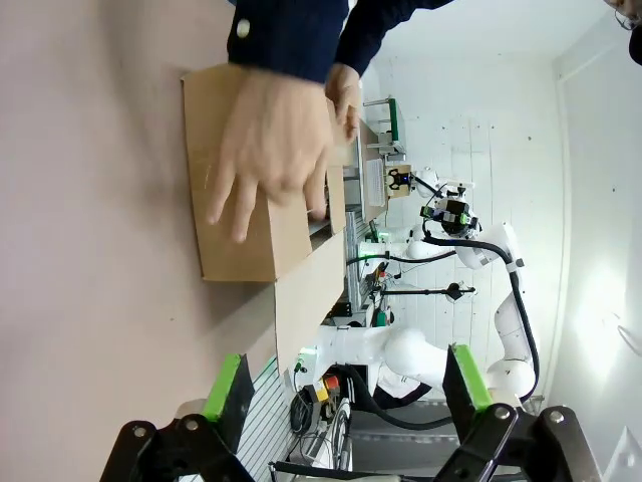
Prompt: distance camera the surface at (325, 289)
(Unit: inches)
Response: 23.9 in

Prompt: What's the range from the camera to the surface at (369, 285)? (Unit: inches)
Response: 93.2 in

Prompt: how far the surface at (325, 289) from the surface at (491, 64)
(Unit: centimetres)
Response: 316.6 cm

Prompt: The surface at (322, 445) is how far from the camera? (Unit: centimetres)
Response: 101.4 cm

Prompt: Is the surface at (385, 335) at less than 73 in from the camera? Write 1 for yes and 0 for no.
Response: 1

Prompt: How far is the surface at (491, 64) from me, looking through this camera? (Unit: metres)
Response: 2.781 m

